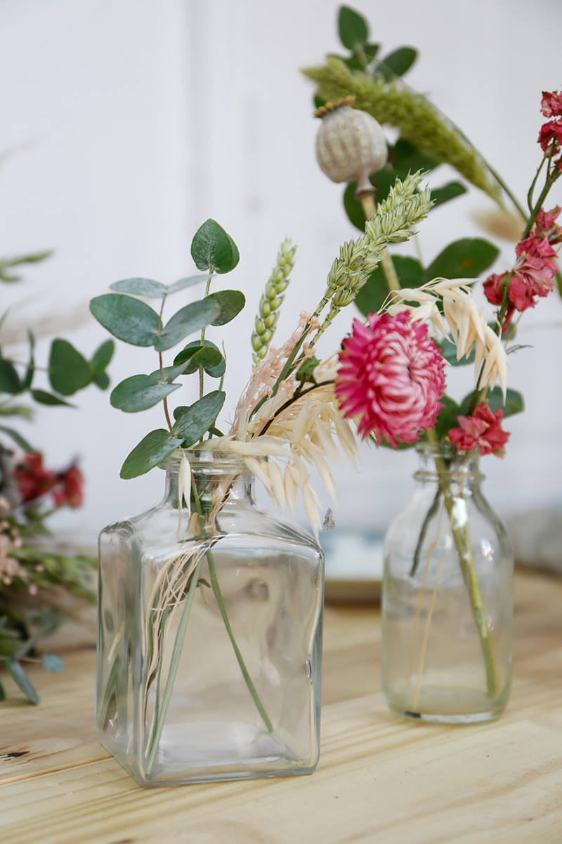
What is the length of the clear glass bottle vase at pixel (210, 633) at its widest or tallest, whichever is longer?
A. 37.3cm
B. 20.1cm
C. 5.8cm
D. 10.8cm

D

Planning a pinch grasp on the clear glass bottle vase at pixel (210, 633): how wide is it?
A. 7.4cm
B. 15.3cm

A

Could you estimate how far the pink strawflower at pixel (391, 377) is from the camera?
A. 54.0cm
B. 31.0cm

B

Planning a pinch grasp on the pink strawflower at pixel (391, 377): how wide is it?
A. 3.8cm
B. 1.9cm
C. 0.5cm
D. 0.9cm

A

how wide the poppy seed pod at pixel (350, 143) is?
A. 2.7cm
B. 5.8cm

A

